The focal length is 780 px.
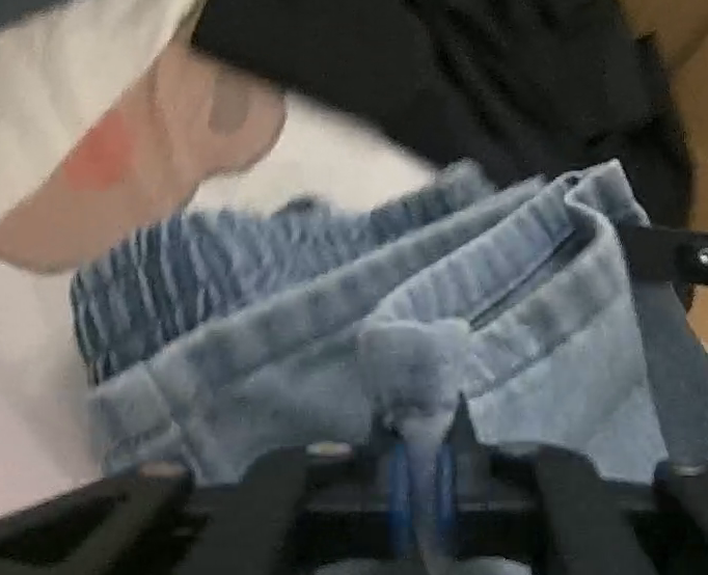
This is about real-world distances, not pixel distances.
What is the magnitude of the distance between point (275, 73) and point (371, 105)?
1.91 inches

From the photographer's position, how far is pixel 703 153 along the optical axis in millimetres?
587

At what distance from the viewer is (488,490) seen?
0.100 metres

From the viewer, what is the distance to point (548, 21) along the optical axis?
0.484 m

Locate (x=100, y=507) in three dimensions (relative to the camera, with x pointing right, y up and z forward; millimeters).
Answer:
(-31, -27, 87)

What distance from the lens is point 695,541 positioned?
0.256ft

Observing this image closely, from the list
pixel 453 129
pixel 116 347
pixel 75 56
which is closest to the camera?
pixel 116 347

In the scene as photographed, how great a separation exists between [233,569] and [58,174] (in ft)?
0.863

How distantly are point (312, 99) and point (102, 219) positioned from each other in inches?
4.65

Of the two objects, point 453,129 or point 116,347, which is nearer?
point 116,347

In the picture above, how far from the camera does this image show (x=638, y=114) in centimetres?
49.6

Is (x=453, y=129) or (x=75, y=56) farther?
(x=453, y=129)

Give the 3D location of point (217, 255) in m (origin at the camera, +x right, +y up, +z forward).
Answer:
(-0.041, 0.009, 0.226)

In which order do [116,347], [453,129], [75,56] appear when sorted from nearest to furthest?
[116,347], [75,56], [453,129]

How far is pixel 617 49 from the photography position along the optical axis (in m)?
0.501

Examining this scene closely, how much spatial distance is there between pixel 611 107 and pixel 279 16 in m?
0.241

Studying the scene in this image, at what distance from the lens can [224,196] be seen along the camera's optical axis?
32.3 centimetres

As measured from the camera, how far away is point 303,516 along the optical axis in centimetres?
9.2

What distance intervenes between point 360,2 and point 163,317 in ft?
0.822

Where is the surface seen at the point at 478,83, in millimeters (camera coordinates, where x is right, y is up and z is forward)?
(68, 113, 413)

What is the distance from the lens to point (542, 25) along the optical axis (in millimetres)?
479

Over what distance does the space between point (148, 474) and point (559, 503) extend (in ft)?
0.167
